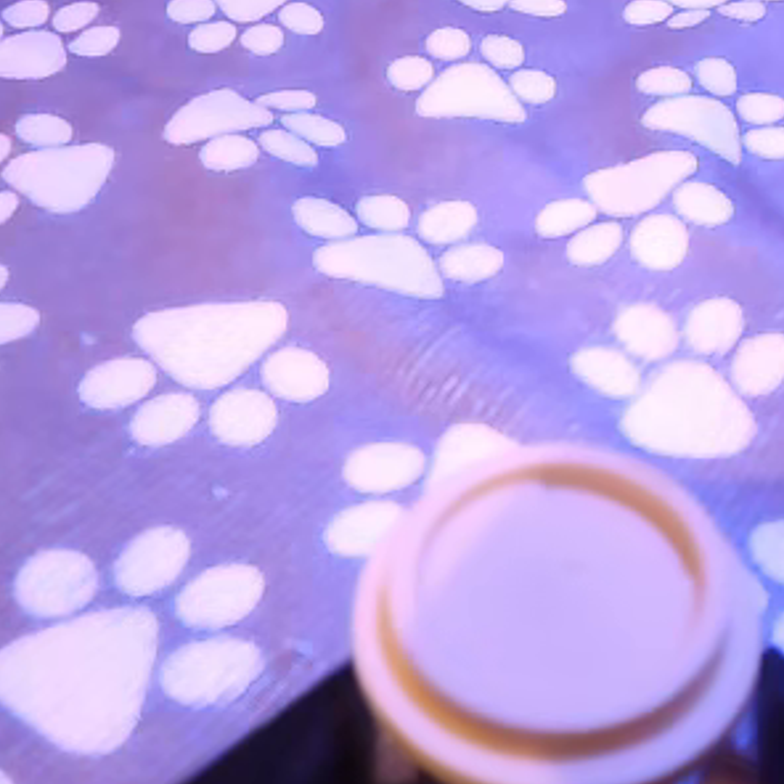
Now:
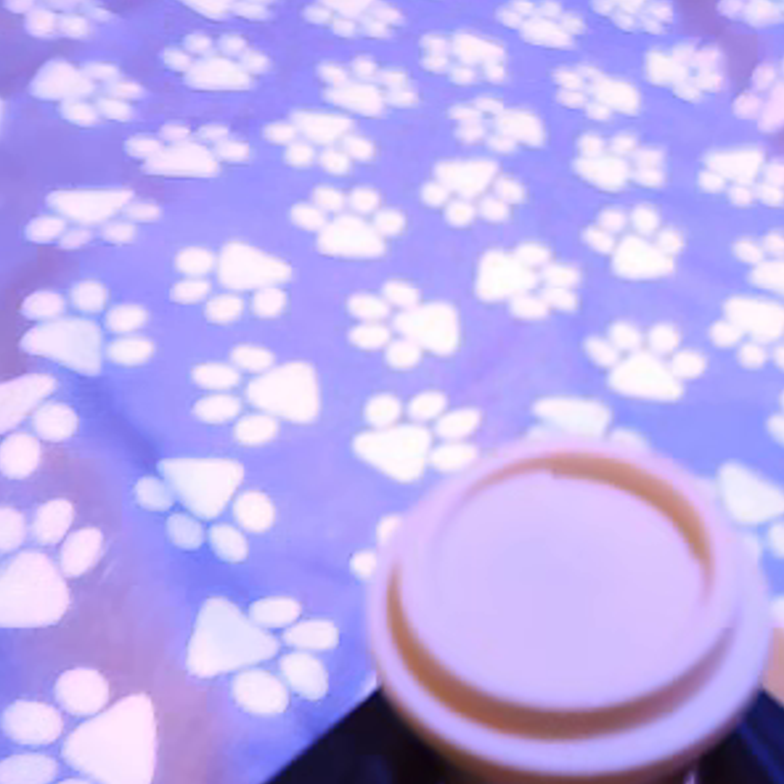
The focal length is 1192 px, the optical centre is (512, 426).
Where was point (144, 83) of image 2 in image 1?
out of view
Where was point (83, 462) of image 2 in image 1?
[750, 253]
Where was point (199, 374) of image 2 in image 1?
out of view
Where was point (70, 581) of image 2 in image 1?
[751, 401]
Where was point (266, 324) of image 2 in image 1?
out of view
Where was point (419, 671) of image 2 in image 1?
moved
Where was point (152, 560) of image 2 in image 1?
out of view
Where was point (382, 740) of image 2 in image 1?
on the gripper
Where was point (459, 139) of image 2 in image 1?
out of view
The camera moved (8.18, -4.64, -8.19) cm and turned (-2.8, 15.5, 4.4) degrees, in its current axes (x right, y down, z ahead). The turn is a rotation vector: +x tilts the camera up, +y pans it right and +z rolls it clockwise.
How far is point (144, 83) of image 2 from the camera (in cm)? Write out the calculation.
Same point in image 1: out of view, so can't triangulate
Depth ≈ 38.3 cm
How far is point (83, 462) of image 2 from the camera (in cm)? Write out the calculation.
Same point in image 1: (750, 253)
Lens distortion: small
With the camera's turn undone = (750, 253) rotated by (2.8, -15.5, -4.4) degrees = (409, 191)
Disparity in x = 409 - 83 = 326 px
Pixels from centre = 409 - 512 = -103 px
Depth = (focal length × move right - pixels from centre × move ahead) / disparity = (1192 × 8.18 - (-103) × (-8.19)) / 326 = (9750.56 - 843.57) / 326 = 8906.99 / 326 = 27.3 cm
